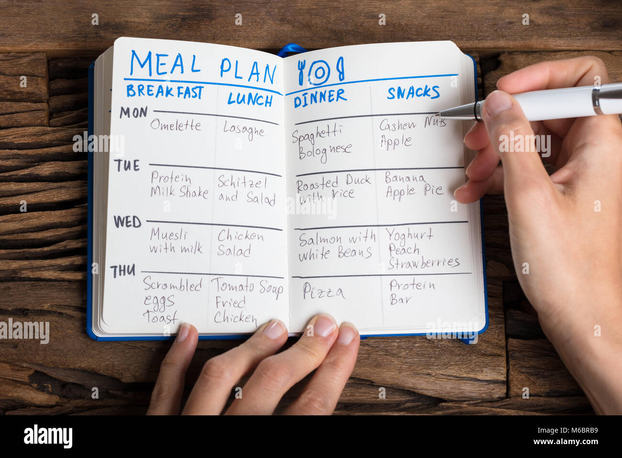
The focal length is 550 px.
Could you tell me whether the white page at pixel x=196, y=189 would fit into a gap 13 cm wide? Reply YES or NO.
YES
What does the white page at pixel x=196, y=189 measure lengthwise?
roughly 13.5 cm
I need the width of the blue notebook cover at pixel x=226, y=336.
roughly 19.1 cm
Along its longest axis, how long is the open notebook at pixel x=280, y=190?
roughly 18.6 cm
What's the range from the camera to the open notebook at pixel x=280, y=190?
roughly 26.5 cm
